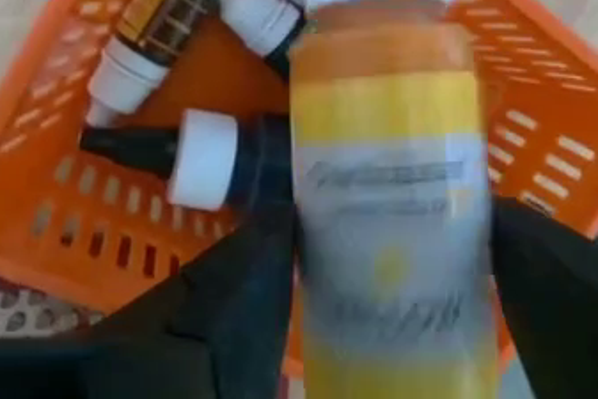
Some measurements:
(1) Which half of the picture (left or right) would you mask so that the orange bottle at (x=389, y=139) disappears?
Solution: right
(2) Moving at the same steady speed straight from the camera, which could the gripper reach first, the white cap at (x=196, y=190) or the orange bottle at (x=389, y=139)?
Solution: the orange bottle
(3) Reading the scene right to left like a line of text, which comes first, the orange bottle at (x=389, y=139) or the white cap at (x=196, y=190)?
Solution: the orange bottle
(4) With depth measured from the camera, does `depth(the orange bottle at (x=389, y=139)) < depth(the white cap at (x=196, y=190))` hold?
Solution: yes
